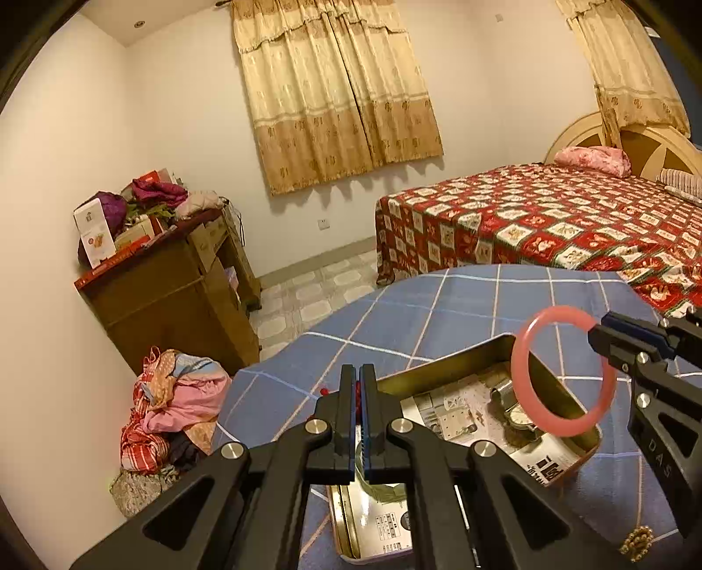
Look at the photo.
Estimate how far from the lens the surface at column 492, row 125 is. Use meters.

Around 2.031 m

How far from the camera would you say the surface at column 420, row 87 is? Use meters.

Around 1.700 m

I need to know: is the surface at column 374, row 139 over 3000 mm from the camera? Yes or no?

No

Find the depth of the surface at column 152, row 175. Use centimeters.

Around 113.0 cm

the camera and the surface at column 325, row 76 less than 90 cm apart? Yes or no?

No

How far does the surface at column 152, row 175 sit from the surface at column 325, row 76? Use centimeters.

Around 142.4 cm

